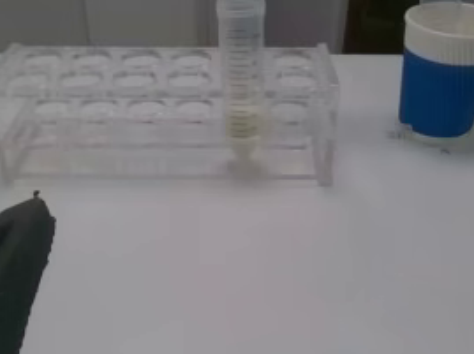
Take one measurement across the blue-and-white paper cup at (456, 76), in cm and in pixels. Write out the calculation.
True size ≈ 10.1 cm
Opposite edges: (452, 137), (461, 4)
Size in pixels = √((461 - 452)² + (137 - 4)²) = 133 px
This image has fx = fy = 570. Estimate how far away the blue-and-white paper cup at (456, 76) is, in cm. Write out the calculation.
Depth = focal length × true size / size in pixels = 570 × 10.1 / 133 = 43.3 cm
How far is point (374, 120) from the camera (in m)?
0.49
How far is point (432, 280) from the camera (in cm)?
33.6
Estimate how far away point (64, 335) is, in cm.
30.6
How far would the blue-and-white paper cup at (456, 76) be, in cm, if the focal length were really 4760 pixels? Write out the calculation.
Depth = focal length × true size / size in pixels = 4760 × 10.1 / 133 = 361.5 cm
